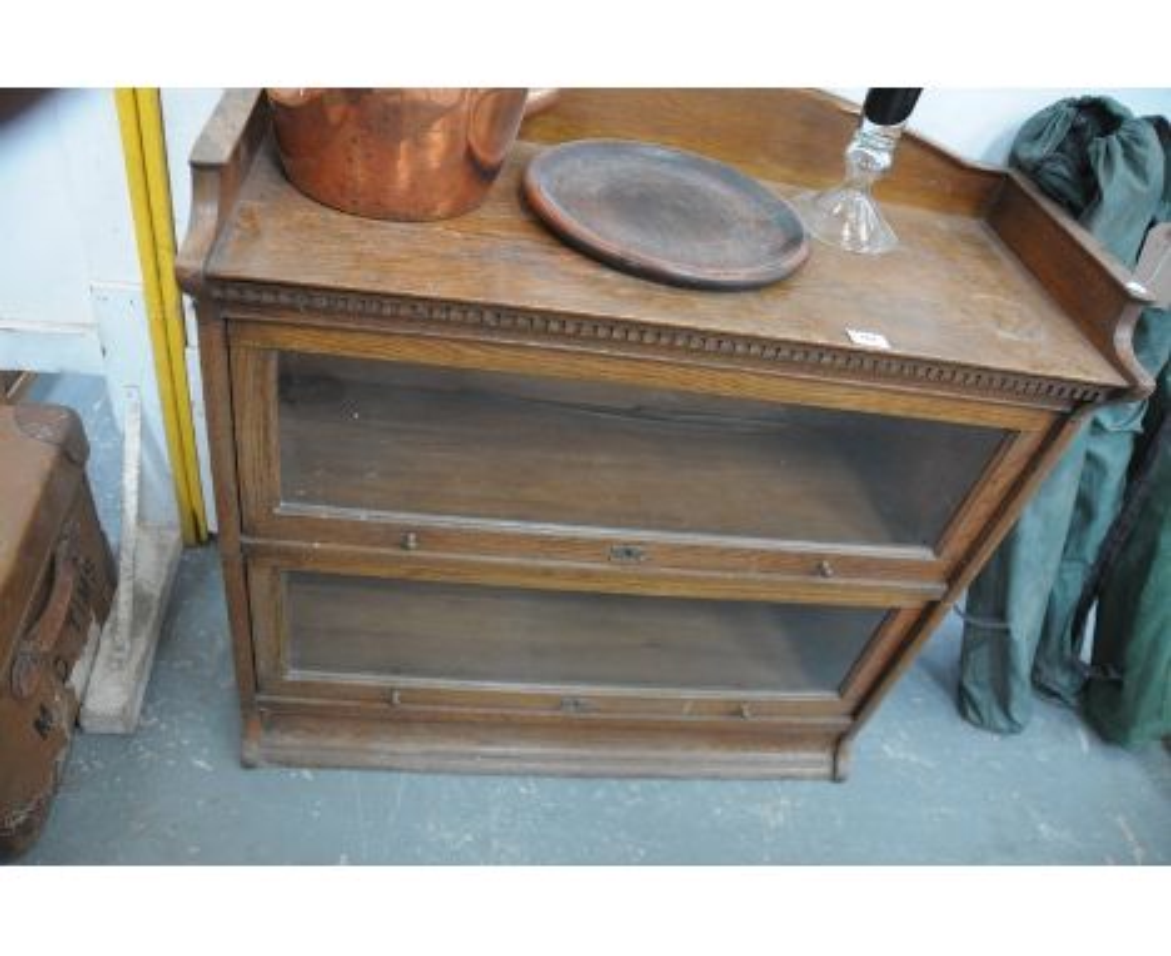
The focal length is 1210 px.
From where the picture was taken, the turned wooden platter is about 47.6 in away.
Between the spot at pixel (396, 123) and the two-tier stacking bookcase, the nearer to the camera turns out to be the spot at pixel (396, 123).
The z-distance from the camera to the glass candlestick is 50.6 in.
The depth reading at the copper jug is 41.8 in.
